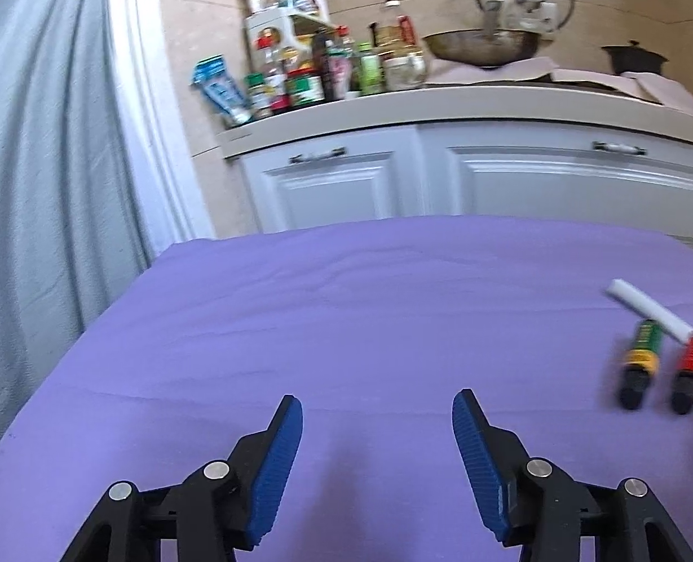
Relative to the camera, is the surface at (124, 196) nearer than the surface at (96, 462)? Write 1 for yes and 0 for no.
0
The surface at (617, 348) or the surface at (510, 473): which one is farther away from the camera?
the surface at (617, 348)
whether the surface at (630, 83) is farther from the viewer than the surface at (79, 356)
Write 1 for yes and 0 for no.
1
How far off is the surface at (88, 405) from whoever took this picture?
around 24 centimeters
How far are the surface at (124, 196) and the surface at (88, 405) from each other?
around 36 centimeters
